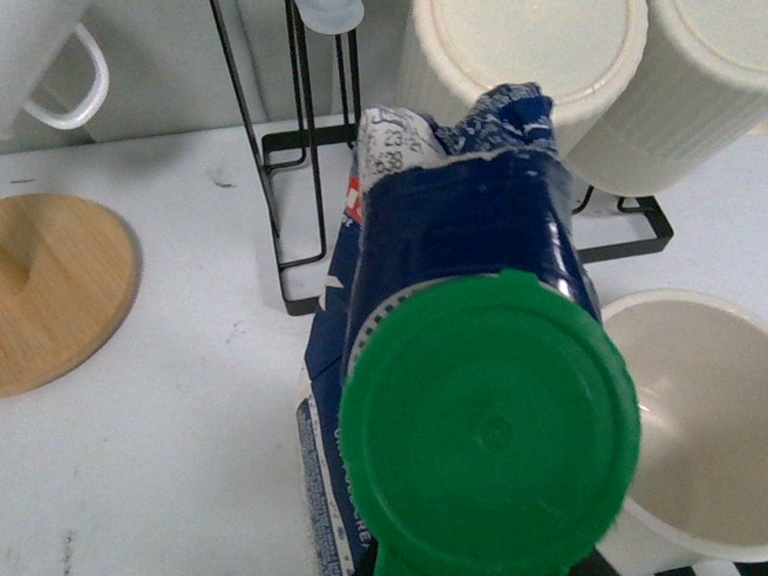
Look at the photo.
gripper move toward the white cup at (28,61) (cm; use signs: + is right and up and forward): -15, 5, 15
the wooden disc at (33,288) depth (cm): 28
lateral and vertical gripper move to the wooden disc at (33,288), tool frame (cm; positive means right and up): -20, -5
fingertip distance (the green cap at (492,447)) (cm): 5
